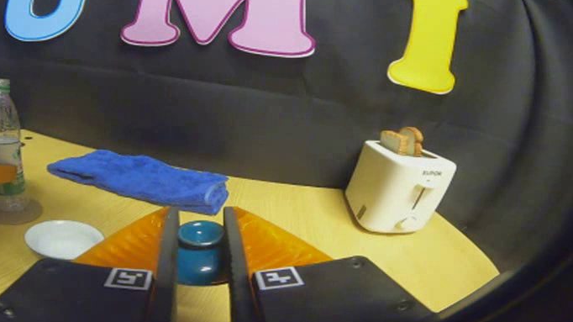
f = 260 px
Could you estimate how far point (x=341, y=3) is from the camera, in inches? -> 15.2 inches.
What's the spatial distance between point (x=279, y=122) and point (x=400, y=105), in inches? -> 10.7 inches.
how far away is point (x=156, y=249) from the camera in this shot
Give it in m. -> 0.089 meters.
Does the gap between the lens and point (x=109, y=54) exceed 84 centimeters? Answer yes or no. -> No.
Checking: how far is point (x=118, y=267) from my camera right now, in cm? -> 6.9 centimeters.
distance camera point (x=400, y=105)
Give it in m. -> 0.487 meters.
